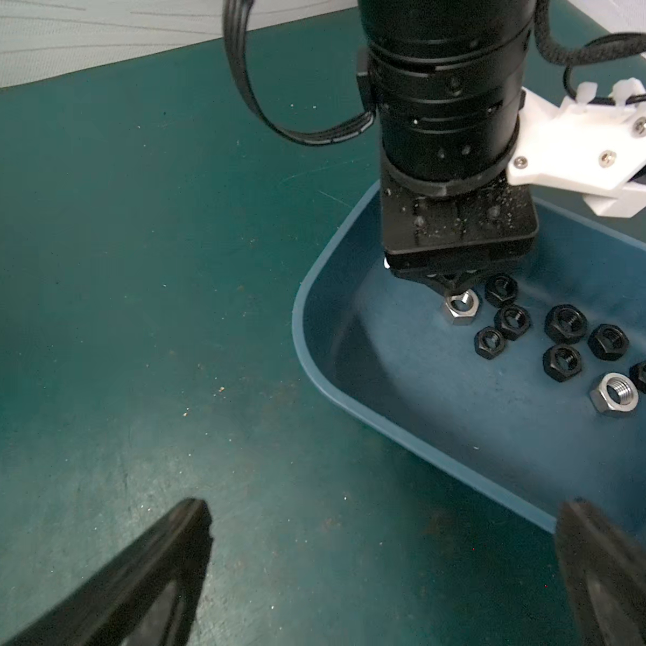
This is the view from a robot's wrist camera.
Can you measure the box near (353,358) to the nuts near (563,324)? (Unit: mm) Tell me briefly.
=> Looks like 154 mm.
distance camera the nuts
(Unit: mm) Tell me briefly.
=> Depth: 263 mm.
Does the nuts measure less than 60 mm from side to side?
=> Yes
